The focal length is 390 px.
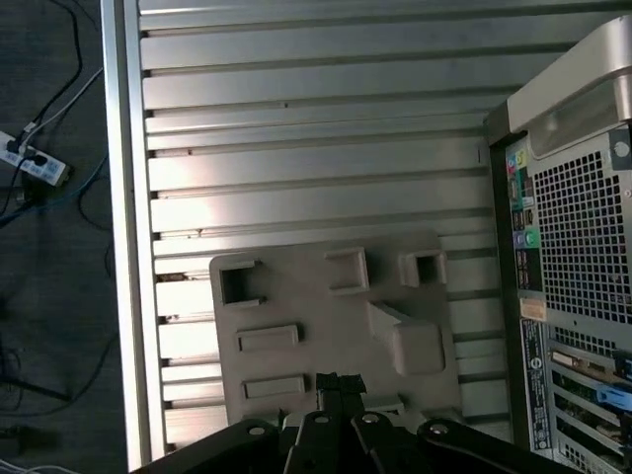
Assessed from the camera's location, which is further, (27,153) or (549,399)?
(27,153)

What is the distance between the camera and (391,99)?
380 millimetres

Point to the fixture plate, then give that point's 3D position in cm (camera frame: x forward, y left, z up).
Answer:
[326,327], at (36.3, -1.1, -7.8)

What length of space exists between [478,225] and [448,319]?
9.5cm

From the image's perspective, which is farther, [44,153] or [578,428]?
[44,153]

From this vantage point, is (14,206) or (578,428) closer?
(578,428)

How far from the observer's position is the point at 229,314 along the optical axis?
0.36m

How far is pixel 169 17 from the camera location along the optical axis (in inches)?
14.95

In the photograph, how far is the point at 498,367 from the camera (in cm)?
37.3

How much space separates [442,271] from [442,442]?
250 millimetres

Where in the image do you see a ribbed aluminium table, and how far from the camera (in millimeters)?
[297, 148], 377 millimeters

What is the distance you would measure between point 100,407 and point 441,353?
127.0cm

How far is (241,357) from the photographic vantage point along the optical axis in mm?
360

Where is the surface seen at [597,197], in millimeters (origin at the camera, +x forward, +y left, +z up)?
(252, -185, 29)

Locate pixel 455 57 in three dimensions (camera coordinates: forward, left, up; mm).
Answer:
(382, -139, 182)

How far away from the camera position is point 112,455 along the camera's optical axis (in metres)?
1.17

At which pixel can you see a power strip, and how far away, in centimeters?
(32, 166), 117.1 centimeters

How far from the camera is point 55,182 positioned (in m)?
1.18

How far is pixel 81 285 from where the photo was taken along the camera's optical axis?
118.8 centimetres

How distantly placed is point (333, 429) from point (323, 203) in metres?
0.29
